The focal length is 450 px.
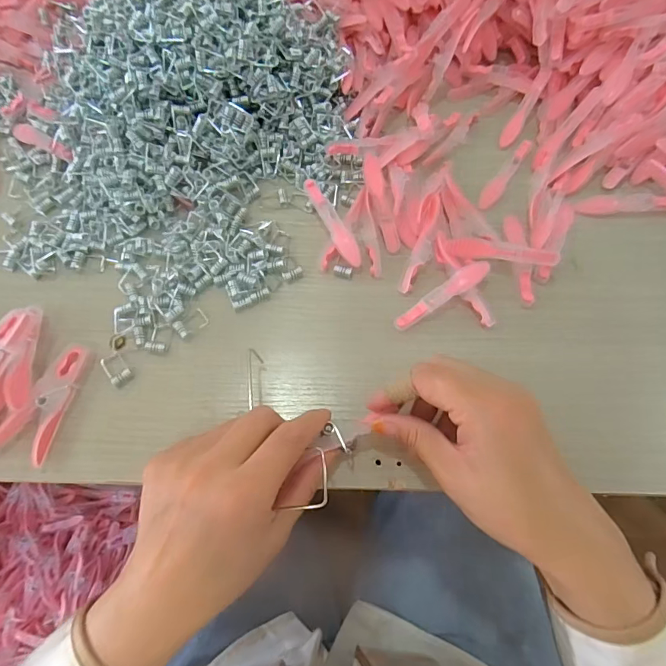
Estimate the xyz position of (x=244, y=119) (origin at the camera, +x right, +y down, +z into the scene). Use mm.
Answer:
(-70, -168, 354)

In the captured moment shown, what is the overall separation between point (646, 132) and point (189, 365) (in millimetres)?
390

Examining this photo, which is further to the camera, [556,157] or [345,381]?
[556,157]

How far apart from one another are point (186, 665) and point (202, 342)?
0.295m

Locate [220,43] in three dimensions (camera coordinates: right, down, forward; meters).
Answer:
(-0.086, -0.221, 0.343)

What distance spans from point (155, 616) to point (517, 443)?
196 mm

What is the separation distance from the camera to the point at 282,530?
0.803 feet

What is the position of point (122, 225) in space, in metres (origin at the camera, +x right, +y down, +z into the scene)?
(-0.161, -0.082, 0.343)

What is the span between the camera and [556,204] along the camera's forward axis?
0.350 m

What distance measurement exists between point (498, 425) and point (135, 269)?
0.887 ft

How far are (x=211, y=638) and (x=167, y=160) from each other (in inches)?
16.21

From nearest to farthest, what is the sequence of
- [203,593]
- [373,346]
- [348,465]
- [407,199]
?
[203,593], [348,465], [373,346], [407,199]

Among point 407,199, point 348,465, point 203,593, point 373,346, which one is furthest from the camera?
point 407,199

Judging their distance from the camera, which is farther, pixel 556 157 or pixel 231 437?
pixel 556 157

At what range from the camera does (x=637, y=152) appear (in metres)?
0.359

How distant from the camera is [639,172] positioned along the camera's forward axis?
0.366m

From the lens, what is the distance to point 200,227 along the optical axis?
0.343m

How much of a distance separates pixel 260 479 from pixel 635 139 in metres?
0.379

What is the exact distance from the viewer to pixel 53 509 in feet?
2.282

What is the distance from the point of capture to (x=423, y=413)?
0.274 m

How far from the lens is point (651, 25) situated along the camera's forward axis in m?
0.361

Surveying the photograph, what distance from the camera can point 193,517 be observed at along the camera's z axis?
219 mm

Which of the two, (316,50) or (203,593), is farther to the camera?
(316,50)
